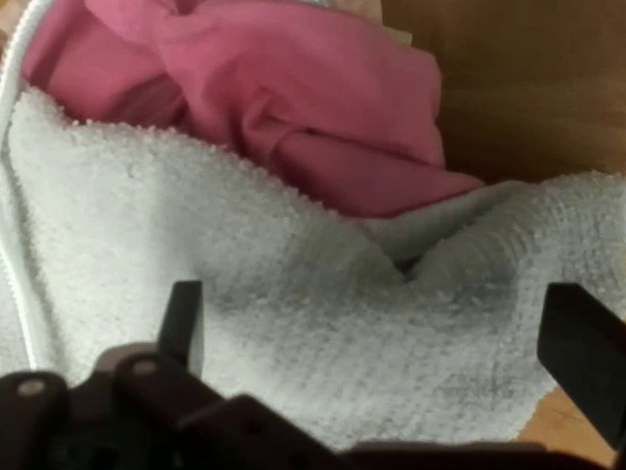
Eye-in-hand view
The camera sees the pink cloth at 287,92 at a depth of 169 millimeters.
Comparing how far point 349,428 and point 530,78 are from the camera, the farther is point 530,78.
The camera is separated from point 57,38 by 174 millimeters.
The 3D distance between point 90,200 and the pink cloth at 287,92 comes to 63 millimeters.
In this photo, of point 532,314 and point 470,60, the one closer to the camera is point 532,314.
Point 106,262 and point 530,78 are 171 millimeters apart.
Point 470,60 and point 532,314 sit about 112 millimeters from each other.
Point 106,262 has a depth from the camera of 181 millimeters.
